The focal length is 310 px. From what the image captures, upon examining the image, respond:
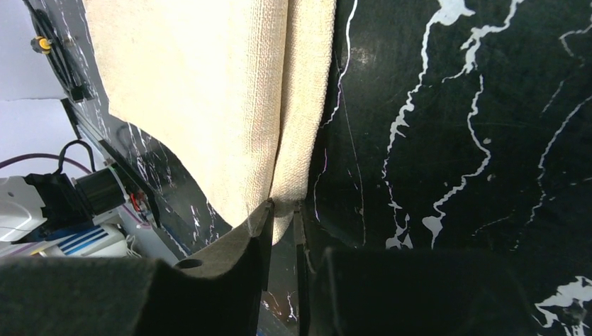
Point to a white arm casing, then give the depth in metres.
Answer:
(15, 209), 0.343 metres

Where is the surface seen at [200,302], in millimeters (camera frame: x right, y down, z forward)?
(-15, 21, 48)

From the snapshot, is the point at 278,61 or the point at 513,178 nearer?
the point at 513,178

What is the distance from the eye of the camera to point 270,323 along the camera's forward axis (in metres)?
0.28

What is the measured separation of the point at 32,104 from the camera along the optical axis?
590mm

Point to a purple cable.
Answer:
[37, 155]

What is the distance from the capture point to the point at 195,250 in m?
0.37

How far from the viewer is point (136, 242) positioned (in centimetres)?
70.6

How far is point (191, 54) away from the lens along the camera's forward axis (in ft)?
0.55

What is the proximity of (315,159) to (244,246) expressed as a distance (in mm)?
64

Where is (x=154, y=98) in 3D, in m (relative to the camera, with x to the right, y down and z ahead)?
(-0.110, -0.054, 0.240)

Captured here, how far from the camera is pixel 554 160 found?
7.5 cm

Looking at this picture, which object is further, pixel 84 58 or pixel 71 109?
pixel 71 109

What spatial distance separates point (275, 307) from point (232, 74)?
20.0 centimetres

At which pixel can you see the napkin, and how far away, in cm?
(208, 82), 16.5 cm

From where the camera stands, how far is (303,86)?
0.12 meters

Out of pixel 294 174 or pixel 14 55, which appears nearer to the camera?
pixel 294 174

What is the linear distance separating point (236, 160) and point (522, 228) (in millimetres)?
110

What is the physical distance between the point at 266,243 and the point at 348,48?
76mm

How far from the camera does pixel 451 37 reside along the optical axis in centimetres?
8.0
